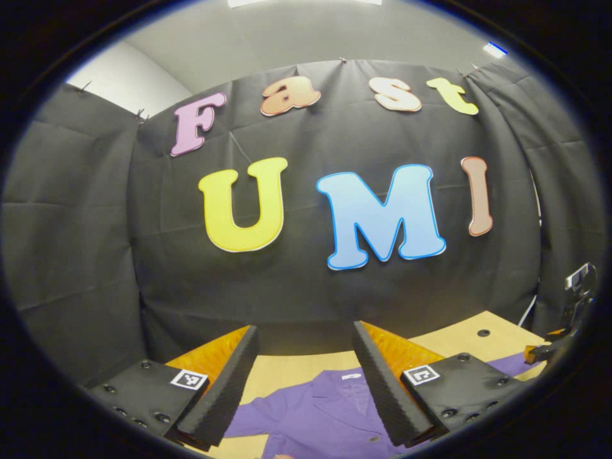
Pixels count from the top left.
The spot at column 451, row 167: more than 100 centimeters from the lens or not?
no
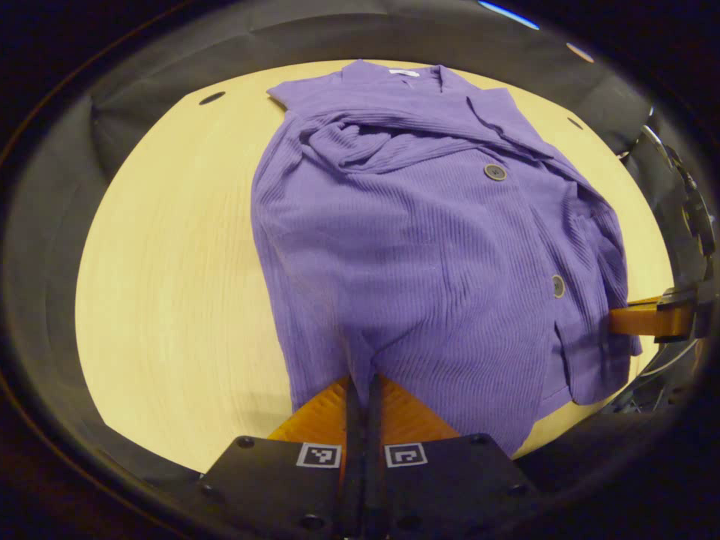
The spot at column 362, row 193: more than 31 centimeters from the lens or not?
no
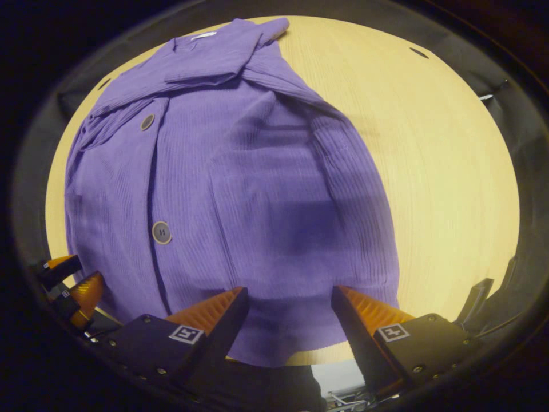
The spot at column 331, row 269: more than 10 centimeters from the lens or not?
yes
